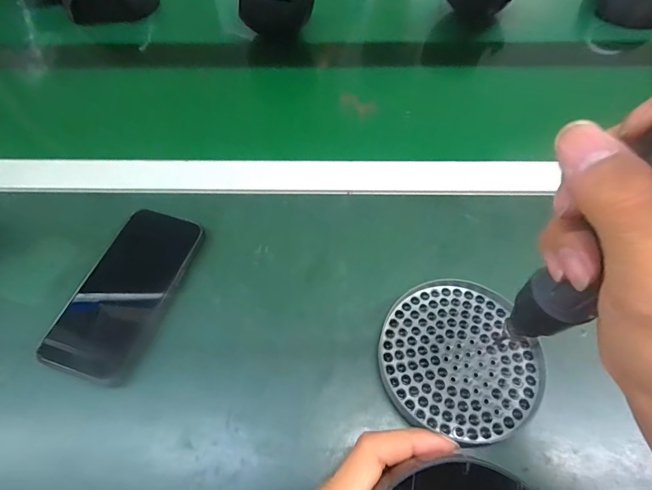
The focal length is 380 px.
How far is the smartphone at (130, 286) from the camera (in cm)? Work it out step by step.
Opposite edges: (176, 217), (75, 374)
Real size parallel to the image plane ~ 15.4 cm
Size in pixels = sqrt((176 - 75)**2 + (374 - 217)**2) = 187 px
Depth = focal length * real size / size in pixels = 380 * 15.4 / 187 = 31.3 cm
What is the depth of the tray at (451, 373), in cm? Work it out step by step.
Opposite edges: (377, 360), (545, 362)
Real size parallel to the image plane ~ 12.5 cm
Size in pixels = sqrt((545 - 377)**2 + (362 - 360)**2) = 168 px
Depth = focal length * real size / size in pixels = 380 * 12.5 / 168 = 28.3 cm
